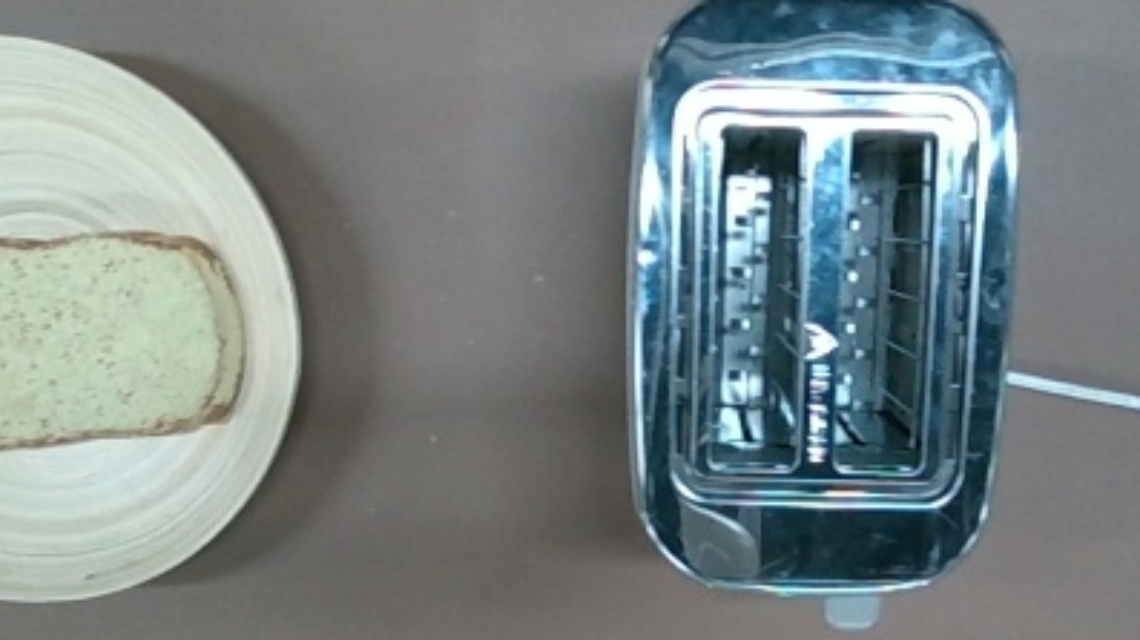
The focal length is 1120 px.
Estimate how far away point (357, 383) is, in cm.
63.6
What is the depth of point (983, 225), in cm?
44.9
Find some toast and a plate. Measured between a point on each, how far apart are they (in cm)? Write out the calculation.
Toast: pixel (99, 340), depth ≈ 59.4 cm
Plate: pixel (44, 523), depth ≈ 61.7 cm
Offset across the image ≈ 11.1 cm
Depth offset = 61.7 − 59.4 = 2.3 cm
Total distance = √(offset across the image² + depth offset²) = √(11.1² + 2.3²) = 11.3 cm
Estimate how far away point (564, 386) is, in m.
0.64
